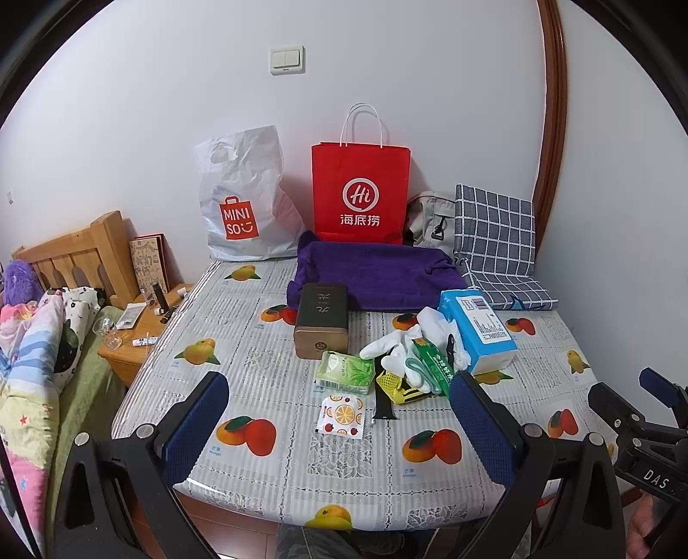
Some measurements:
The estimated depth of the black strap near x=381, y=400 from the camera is 34.7 centimeters.
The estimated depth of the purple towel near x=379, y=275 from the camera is 59.2 centimeters.
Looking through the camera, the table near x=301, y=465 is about 27.3 centimeters away.
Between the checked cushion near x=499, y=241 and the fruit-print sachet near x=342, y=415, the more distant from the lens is the checked cushion.
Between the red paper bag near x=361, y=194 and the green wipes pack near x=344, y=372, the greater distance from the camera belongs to the red paper bag.
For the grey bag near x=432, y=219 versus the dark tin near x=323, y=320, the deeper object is the grey bag.
